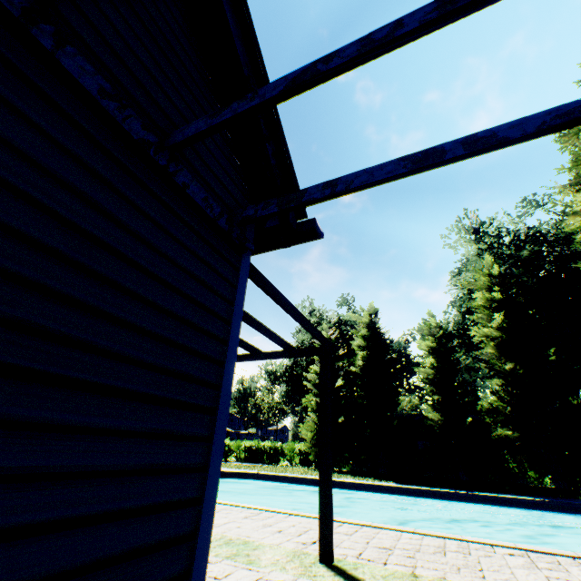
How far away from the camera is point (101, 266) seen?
1450 mm

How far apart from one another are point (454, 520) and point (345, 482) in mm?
4952

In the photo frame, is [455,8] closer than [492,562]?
Yes

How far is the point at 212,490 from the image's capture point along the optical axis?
73.2 inches

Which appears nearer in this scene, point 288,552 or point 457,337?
point 288,552

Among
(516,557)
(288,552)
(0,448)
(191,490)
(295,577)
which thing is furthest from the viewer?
(516,557)

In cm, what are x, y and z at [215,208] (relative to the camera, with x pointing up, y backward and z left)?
(66, -233, 60)

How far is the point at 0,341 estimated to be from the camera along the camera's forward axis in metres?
1.06

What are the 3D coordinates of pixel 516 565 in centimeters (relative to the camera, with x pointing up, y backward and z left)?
(-402, -425, -330)

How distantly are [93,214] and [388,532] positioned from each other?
23.6 feet

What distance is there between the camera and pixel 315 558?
13.4 feet

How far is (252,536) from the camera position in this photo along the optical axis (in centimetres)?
493

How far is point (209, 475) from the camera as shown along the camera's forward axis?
1.85 m

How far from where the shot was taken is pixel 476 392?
6225 cm

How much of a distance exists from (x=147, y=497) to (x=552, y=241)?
42108mm

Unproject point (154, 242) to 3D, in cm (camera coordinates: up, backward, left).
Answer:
(29, -178, 83)

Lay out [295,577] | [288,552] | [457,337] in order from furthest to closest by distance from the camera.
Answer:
[457,337]
[288,552]
[295,577]

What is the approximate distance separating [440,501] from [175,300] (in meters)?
16.7

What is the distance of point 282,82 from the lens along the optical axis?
5.38ft

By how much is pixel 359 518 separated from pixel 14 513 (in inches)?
684

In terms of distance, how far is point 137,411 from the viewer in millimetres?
1499

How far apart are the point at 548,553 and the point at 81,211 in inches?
312

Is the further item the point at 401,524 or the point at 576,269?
the point at 576,269
